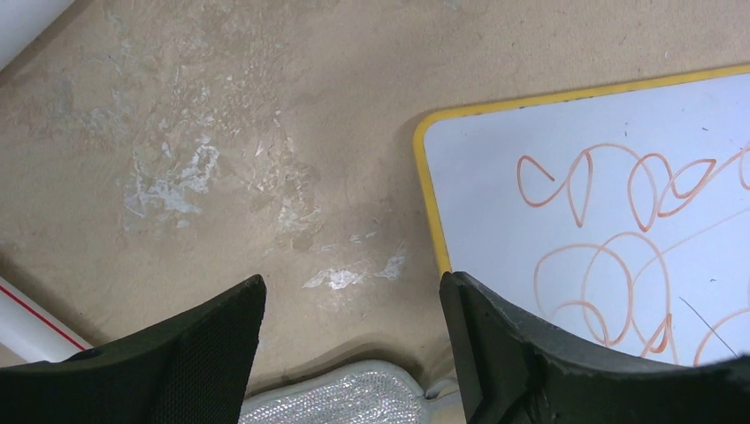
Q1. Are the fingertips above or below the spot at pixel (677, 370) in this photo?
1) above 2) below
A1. 1)

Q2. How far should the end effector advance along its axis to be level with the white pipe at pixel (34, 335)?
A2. 1.7 cm

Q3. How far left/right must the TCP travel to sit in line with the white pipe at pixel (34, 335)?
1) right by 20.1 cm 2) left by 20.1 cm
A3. 2)

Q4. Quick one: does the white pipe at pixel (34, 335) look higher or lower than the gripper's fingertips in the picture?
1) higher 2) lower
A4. 2)

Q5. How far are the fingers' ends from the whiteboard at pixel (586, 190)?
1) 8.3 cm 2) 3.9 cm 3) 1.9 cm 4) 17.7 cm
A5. 4)

